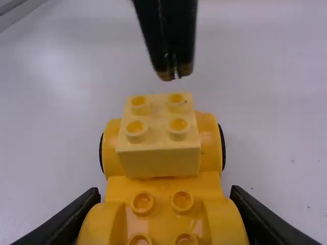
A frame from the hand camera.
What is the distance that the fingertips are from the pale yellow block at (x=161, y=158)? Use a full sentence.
The distance from the fingertips to the pale yellow block at (x=161, y=158) is 25 mm.
